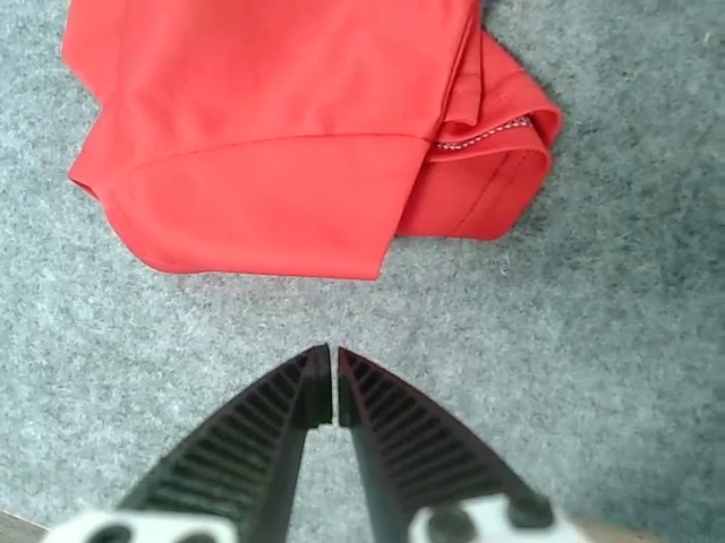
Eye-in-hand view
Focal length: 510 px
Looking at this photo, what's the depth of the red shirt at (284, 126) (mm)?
192 mm
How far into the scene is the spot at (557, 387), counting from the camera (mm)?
204 mm
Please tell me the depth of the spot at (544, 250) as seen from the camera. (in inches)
7.9 in
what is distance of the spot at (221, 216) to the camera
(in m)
0.192 m
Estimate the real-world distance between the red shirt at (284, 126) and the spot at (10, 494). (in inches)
9.2 in
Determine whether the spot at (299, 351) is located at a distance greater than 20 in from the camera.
no
